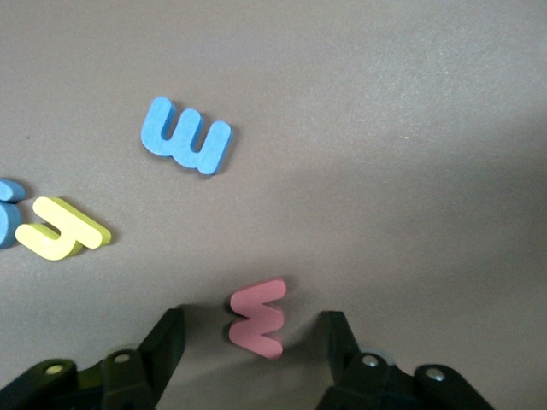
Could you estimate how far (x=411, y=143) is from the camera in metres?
0.15

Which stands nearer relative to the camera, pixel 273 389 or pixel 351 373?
pixel 351 373

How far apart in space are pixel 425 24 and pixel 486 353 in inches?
6.05

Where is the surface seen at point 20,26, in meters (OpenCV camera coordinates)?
(-0.113, -0.081, 0.146)

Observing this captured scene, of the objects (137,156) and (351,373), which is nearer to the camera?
(351,373)

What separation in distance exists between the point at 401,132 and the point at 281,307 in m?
0.10

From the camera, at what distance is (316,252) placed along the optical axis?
0.15 meters

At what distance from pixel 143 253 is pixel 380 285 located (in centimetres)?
10.9

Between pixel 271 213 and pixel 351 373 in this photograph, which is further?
pixel 271 213

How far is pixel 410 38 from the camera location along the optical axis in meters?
0.15

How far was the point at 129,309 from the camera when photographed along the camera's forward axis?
0.15 m

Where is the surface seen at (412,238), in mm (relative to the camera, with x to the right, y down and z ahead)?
(62, 14, 151)

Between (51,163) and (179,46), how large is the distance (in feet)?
0.26

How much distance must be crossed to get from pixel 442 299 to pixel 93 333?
16.1 centimetres

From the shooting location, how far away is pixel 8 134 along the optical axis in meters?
0.15

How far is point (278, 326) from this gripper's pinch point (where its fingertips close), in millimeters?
26

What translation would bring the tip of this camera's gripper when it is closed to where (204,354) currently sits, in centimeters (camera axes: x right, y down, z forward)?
(-2.3, 0.5, -1.3)

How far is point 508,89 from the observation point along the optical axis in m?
0.15

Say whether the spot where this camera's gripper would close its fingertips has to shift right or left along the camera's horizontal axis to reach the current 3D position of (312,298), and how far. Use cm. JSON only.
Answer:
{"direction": "right", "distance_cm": 2.7}

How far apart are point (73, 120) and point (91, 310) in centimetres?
8.7

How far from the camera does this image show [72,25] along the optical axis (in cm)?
14.6

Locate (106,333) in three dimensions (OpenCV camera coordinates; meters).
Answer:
(-0.078, 0.057, 0.151)

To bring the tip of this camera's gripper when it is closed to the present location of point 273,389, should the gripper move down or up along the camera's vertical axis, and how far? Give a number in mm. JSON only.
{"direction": "down", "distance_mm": 21}

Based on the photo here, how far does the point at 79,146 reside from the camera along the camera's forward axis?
14.8cm

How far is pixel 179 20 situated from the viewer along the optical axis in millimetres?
146
